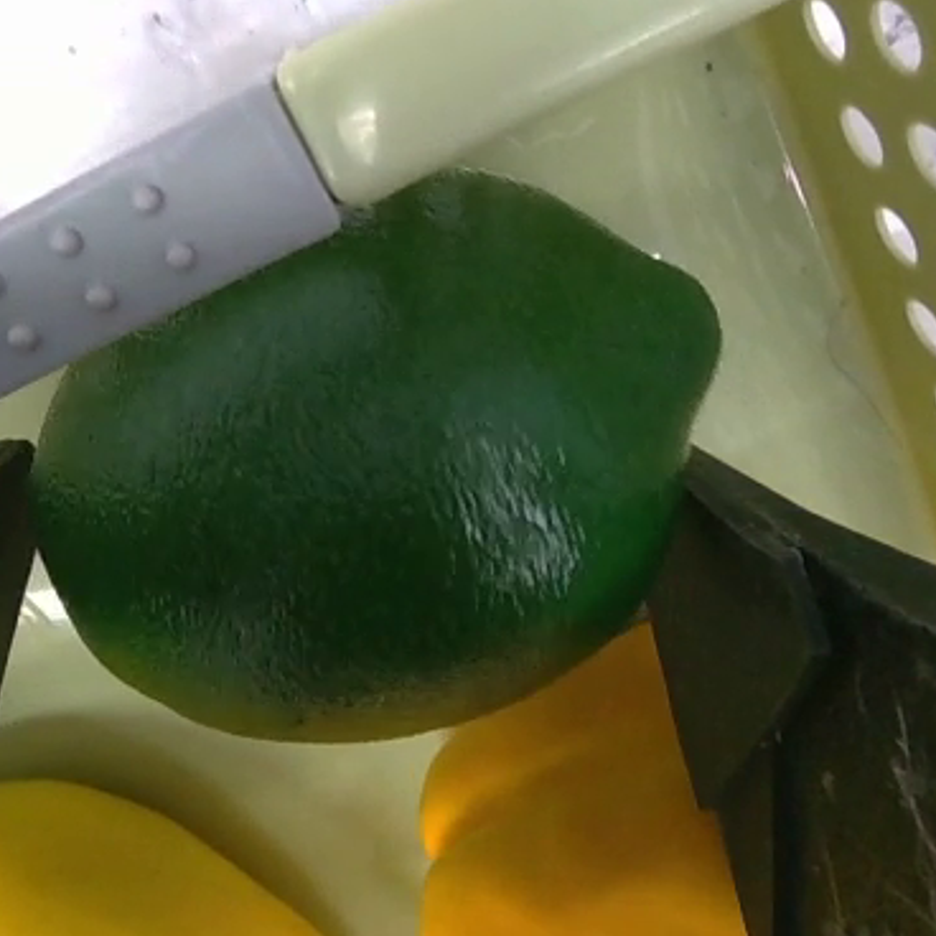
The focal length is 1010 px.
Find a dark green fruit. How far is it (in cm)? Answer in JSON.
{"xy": [375, 433], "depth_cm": 10.0}
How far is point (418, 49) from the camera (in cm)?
6.6
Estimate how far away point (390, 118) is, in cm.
6.7
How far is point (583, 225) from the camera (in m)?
0.11
